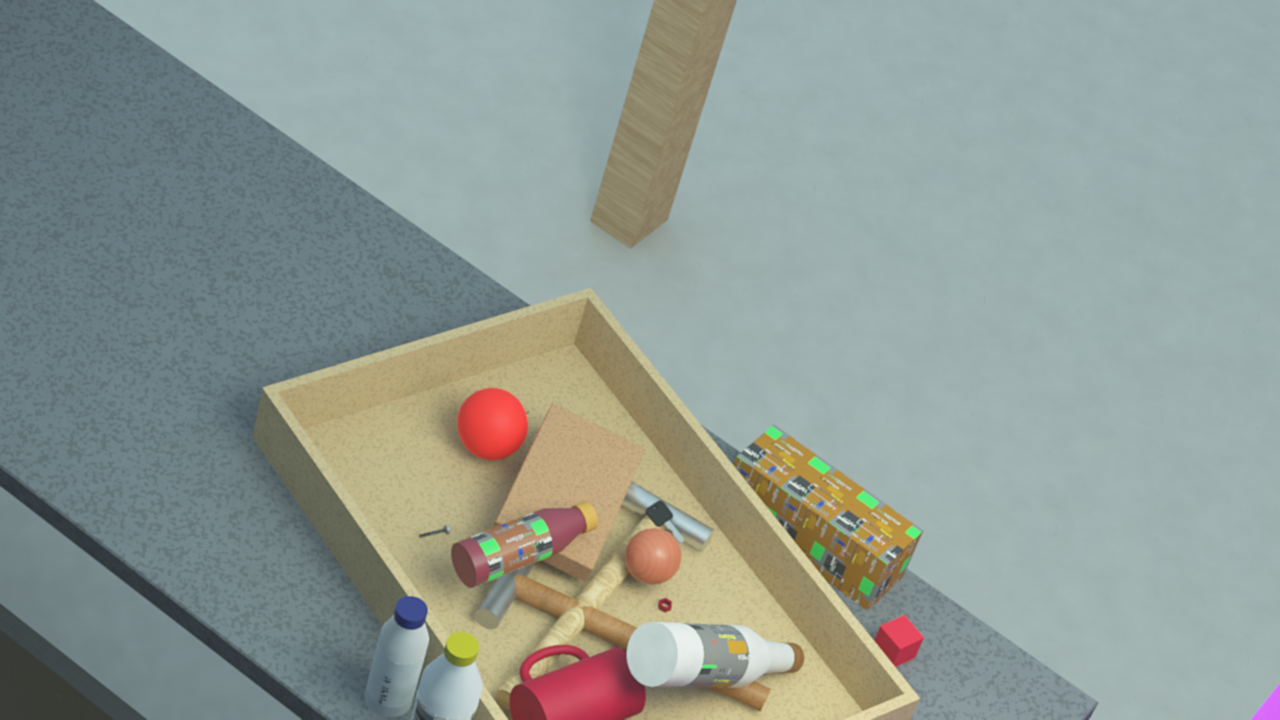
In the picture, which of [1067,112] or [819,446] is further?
[1067,112]

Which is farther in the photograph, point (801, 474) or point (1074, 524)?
point (1074, 524)

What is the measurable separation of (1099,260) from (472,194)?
1070 millimetres

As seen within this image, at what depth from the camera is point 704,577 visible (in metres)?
3.048

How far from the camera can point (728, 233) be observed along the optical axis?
4.865 metres

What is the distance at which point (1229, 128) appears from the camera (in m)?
5.365

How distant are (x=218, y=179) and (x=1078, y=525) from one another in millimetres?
1765

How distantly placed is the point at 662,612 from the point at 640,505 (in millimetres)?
126

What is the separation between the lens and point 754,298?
4771 millimetres

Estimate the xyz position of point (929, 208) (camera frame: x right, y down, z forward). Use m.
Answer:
(0.485, -0.254, 5.023)

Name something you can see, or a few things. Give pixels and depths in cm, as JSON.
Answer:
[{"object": "key", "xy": [662, 518], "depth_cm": 305.2}, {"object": "block", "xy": [899, 640], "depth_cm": 300.7}]

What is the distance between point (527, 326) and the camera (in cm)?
316.7

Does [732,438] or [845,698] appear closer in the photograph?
[845,698]

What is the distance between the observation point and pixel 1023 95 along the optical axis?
17.381 ft

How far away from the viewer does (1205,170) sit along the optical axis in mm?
5264

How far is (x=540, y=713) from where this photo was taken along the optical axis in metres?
2.802

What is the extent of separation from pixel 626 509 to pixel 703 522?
0.268ft

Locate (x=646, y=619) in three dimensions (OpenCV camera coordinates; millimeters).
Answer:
(6, 259, 2991)
